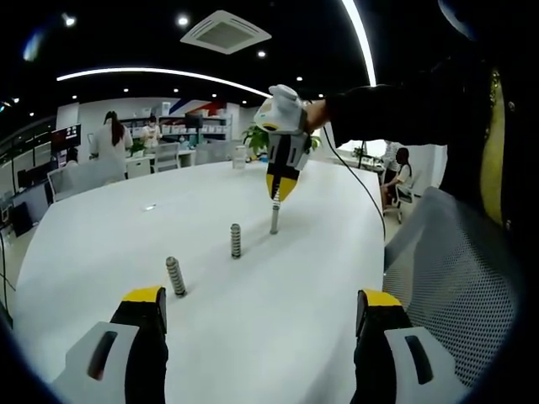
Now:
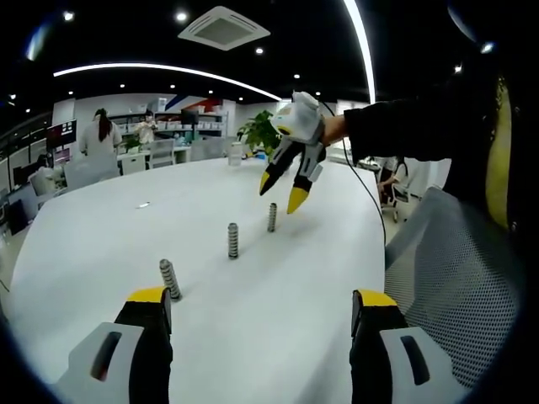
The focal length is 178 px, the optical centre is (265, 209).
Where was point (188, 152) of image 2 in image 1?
[192, 156]
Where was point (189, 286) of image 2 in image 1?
[193, 283]
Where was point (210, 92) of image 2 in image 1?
[214, 95]
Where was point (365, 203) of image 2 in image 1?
[365, 202]
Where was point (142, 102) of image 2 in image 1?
[147, 106]
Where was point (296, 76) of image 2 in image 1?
[299, 78]
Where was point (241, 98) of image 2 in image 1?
[244, 102]
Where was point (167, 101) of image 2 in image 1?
[171, 105]
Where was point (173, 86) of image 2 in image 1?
[176, 90]
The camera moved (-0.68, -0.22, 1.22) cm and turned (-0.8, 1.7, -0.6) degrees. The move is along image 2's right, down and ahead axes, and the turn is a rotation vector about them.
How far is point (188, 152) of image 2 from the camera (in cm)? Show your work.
Same point in image 1: (192, 156)
Lens distortion: too large to triangulate
Depth by eye ~ 290.7 cm
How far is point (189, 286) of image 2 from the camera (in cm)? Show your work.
Same point in image 1: (193, 283)
Lens distortion: too large to triangulate
Depth by eye ~ 20.1 cm
